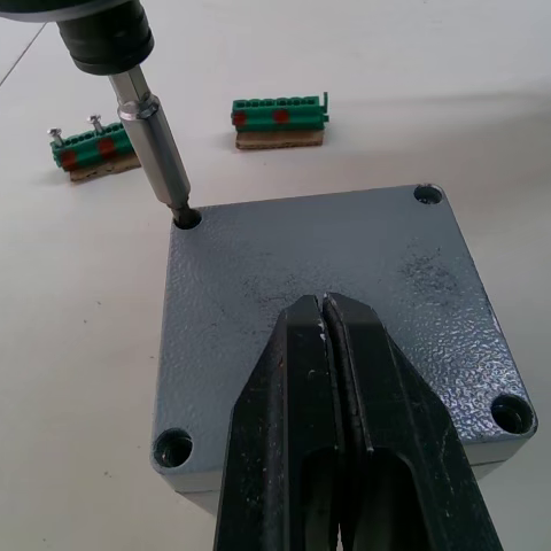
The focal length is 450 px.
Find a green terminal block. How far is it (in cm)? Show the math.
Location: (282, 114)
Opposite edges: (232, 119), (326, 110)
Apparent size = sqrt((326 - 232)**2 + (119 - 110)**2) = 94 px
Physical size ~ 4.4 cm
Depth = focal length * physical size / apparent size = 450 * 4.4 / 94 = 21.1 cm
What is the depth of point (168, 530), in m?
0.104
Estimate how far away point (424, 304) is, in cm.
10.8
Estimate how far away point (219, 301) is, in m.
0.111
